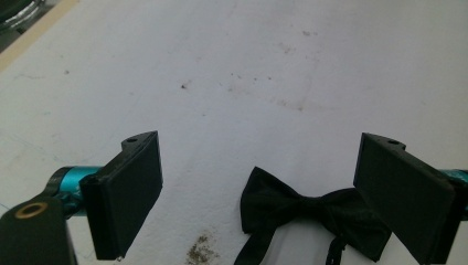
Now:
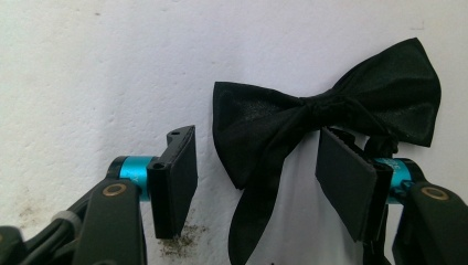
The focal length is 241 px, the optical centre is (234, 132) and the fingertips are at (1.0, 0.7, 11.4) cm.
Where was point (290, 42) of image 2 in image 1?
[304, 159]
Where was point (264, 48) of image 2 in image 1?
[288, 157]
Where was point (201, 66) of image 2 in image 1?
[248, 158]
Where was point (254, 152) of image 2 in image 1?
[261, 214]
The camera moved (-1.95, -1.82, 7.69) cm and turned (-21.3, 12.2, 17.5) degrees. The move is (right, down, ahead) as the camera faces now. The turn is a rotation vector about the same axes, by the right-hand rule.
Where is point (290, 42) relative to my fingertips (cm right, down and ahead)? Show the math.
Match in image 1: (304, 159)
Lens distortion: small
Without the rotation = (304, 159) rotated by (21.3, -12.2, -17.5) degrees = (244, 55)
Shift in x = 244 - 290 = -46 px
Pixels from centre = 244 - 234 = 10 px
Depth = (focal length * move right - pixels from centre * move ahead) / shift = (241 * (-1.95) - 10 * 7.69) / (-46) = (-469.95 - 76.9) / (-46) = -546.85 / (-46) = 11.9 cm
Right of the camera = (x - centre x) * depth / focal length = (290 - 234) * 11.9 / 241 = 2.8 cm
Down from the camera = (y - centre y) * depth / focal length = (42 - 132) * 11.9 / 241 = -4.4 cm
From the fingertips = (right, down, depth) - fingertips = (2.8, -4.4, 11.9) - (1.0, 0.7, 11.4) = (1.8, -5.1, 0.5) cm
Would closing now pinch that exact spot? no
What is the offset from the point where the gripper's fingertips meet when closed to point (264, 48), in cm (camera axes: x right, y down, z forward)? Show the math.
Match in image 1: (288, 157)
Lens distortion: small
Without the rotation = (288, 157) rotated by (21.3, -12.2, -17.5) degrees = (228, 57)
Shift in x = 228 - 264 = -36 px
Pixels from centre = 228 - 234 = -6 px
Depth = (focal length * move right - pixels from centre * move ahead) / shift = (241 * (-1.95) - (-6) * 7.69) / (-36) = (-469.95 - (-46.14)) / (-36) = -423.81 / (-36) = 11.8 cm
Right of the camera = (x - centre x) * depth / focal length = (264 - 234) * 11.8 / 241 = 1.5 cm
Down from the camera = (y - centre y) * depth / focal length = (48 - 132) * 11.8 / 241 = -4.1 cm
From the fingertips = (right, down, depth) - fingertips = (1.5, -4.1, 11.8) - (1.0, 0.7, 11.4) = (0.5, -4.8, 0.4) cm
Would closing now pinch that exact spot? no
